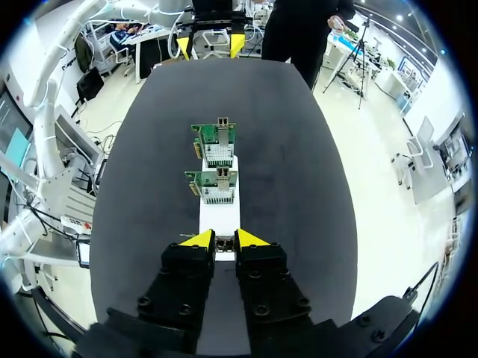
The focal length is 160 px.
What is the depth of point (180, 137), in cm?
39.2
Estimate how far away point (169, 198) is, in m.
0.32
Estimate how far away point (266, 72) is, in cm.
52.3
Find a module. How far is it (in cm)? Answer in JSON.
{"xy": [214, 142], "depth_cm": 24.9}
